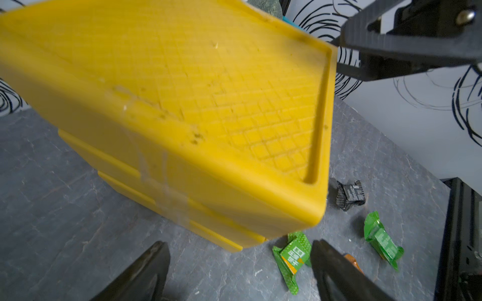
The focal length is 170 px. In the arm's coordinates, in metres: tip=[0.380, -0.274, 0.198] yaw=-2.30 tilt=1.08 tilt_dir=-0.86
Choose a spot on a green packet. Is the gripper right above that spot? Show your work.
Green packet: pixel (390, 252)
Spot straight below the gripper: (208, 263)
Gap right in the picture ≈ 0.325 m
Gap up in the picture ≈ 0.019 m
Picture right, in the arm's axes = (cos(yaw), sin(yaw)) = (cos(-2.30), sin(-2.30)) = (-0.666, -0.746)
Picture up, in the arm's axes = (-sin(yaw), cos(yaw)) = (0.746, -0.666)
Move = gap right × picture right + gap up × picture up = 0.325 × (-0.666, -0.746) + 0.019 × (0.746, -0.666) = (-0.202, -0.255) m
Target = tip + move = (0.380, -0.274) + (-0.202, -0.255) = (0.178, -0.529) m
Length of the move = √((-0.202)² + (-0.255)²) = 0.325 m
Lined up (within 0.02 m)? 0.325 ≥ 0.02, so no
